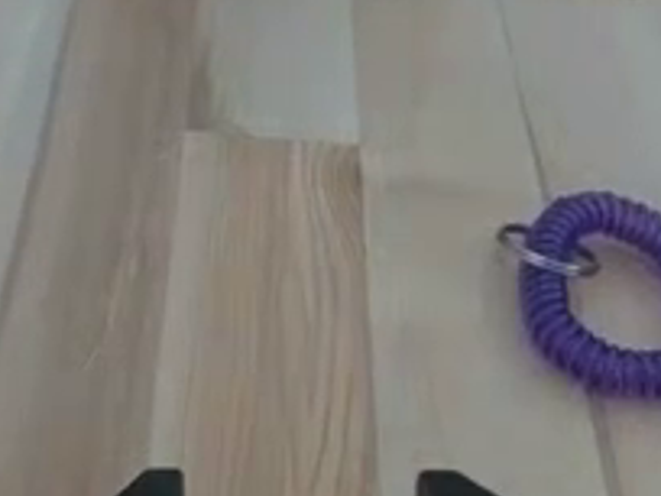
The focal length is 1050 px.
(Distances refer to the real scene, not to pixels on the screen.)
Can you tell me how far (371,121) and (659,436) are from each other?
0.107 metres

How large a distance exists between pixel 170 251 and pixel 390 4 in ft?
0.395

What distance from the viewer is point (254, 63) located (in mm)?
286

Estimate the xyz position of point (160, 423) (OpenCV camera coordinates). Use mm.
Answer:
(-33, 34, 199)

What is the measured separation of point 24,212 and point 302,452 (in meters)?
0.087

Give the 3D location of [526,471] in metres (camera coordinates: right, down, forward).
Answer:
(0.037, 0.043, 0.204)

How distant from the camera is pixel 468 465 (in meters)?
0.203

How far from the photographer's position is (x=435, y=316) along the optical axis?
229mm

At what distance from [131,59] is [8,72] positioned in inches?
1.28

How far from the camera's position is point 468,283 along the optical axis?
238 mm

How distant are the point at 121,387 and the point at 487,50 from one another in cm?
15.4

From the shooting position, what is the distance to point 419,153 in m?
0.268

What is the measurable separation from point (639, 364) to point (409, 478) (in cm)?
5.4

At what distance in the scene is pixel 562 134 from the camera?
280 millimetres

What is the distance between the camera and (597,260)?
24.6 cm

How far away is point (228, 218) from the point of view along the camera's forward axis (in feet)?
0.795

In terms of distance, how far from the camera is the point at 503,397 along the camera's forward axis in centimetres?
21.6

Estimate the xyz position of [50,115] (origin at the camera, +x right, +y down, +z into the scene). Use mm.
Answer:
(-70, -33, 259)

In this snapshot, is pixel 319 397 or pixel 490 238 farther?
pixel 490 238
